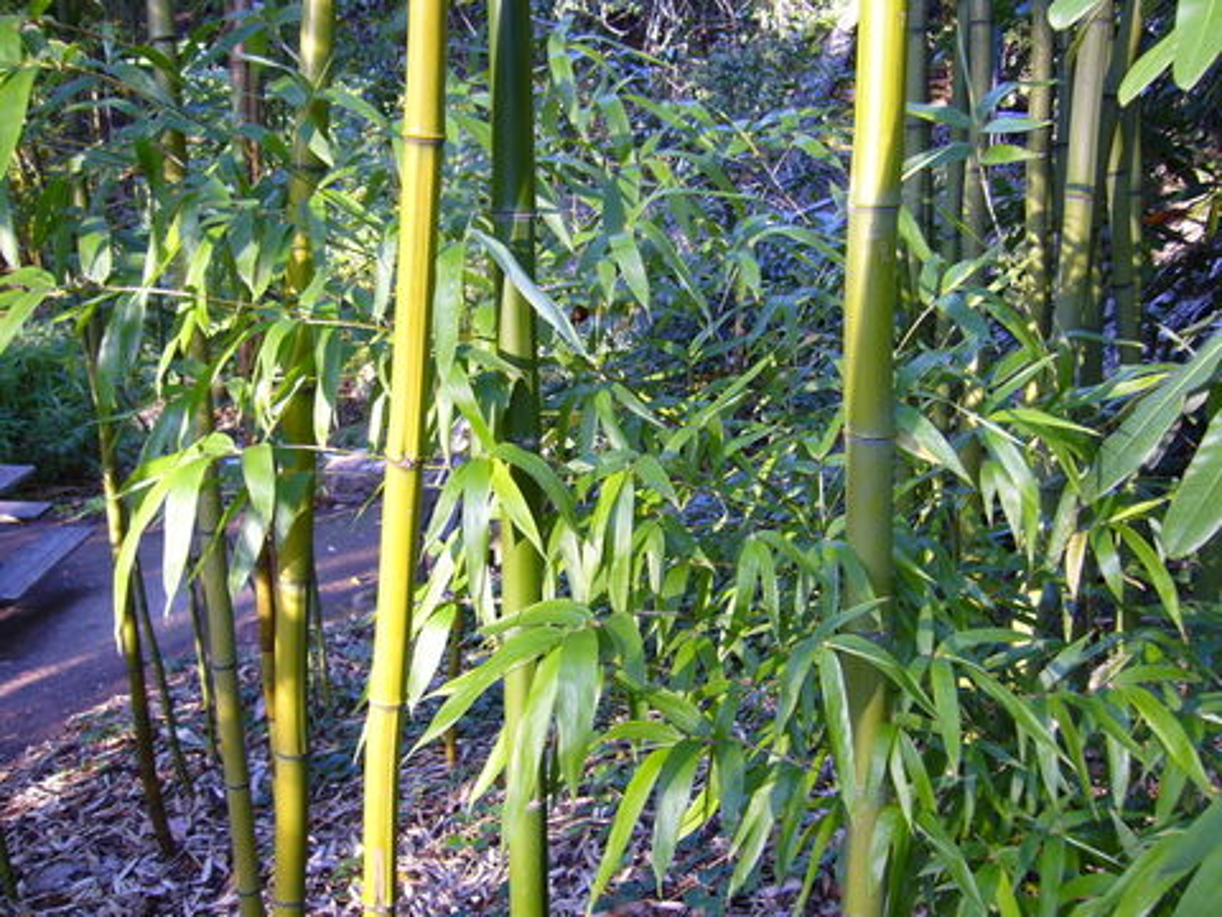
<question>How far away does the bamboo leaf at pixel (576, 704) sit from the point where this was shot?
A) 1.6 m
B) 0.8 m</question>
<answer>A</answer>
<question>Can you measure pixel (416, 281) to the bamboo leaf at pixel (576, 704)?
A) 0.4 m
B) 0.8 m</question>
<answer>A</answer>
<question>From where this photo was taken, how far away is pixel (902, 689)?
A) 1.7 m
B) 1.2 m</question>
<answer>A</answer>
